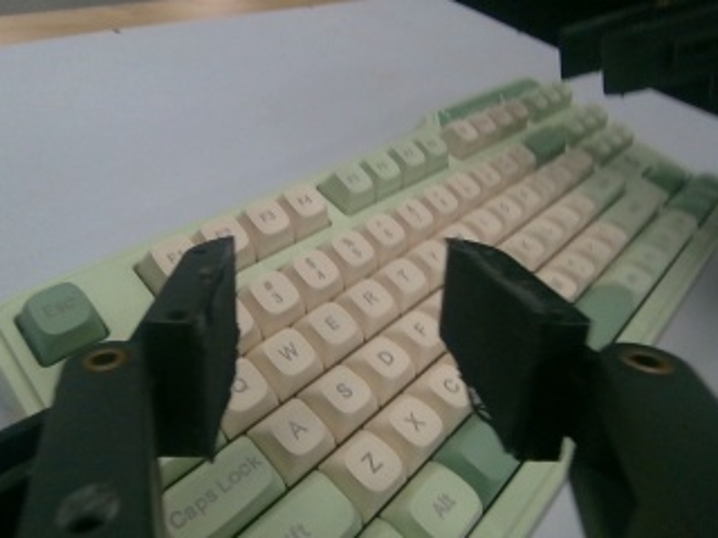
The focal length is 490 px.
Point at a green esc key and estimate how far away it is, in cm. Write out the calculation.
Location: (61, 326)
Endpoints: (24, 339), (90, 305)
Size in pixels = √((90 - 24)² + (339 - 305)²) = 74 px
True size ≈ 2.0 cm
Depth = focal length × true size / size in pixels = 490 × 2.0 / 74 = 13.2 cm
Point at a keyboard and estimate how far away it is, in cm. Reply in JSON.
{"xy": [360, 453], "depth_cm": 12.6}
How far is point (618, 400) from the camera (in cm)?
6.1
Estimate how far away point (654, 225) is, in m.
0.235
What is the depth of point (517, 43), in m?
0.493
